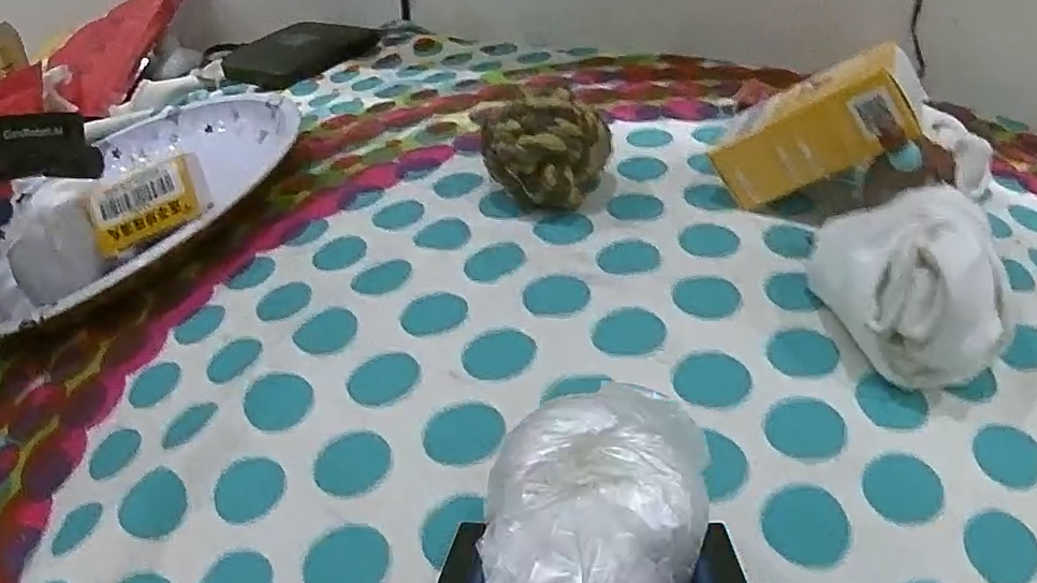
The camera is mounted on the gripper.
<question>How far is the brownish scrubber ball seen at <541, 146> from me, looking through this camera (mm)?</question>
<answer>245</answer>
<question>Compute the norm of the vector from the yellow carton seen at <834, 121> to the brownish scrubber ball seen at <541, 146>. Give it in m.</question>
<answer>0.113</answer>
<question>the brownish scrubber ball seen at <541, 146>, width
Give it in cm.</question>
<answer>5.3</answer>
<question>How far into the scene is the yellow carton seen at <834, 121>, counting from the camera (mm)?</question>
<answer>222</answer>
